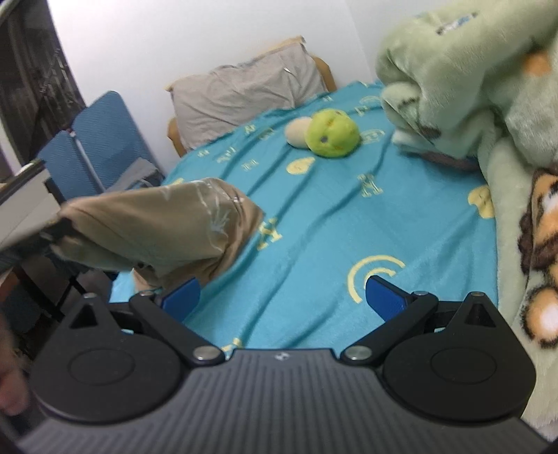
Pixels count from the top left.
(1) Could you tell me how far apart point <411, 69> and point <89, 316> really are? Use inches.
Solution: 15.3 inches
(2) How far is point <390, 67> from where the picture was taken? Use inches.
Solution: 14.0 inches
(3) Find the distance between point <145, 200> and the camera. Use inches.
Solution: 9.9 inches
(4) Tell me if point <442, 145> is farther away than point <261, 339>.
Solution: yes
